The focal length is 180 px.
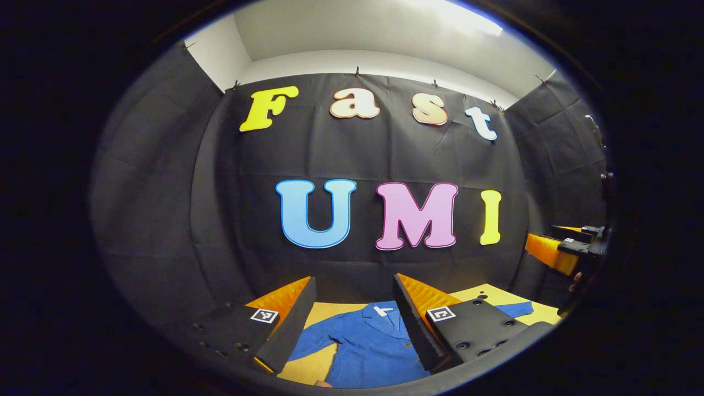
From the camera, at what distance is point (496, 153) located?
640mm

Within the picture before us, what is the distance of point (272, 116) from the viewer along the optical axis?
0.708 meters

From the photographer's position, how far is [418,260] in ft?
2.185

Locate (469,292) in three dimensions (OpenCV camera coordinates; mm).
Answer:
(591, 508, 613)

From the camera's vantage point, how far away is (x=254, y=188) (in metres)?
0.703

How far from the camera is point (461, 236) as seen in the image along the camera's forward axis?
0.652 m

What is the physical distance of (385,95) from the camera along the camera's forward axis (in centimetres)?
69.1

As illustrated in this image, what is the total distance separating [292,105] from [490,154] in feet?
3.365

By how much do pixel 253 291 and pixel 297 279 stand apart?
0.298 m

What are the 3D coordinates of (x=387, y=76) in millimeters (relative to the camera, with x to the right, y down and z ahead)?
(197, -773, 701)

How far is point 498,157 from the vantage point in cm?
64.0

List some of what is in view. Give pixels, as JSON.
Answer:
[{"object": "yellow table", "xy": [314, 366]}, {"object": "blue buttoned shirt", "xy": [365, 347]}]

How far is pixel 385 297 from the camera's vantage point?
0.675m

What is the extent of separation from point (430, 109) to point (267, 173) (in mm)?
859

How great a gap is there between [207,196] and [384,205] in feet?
2.689
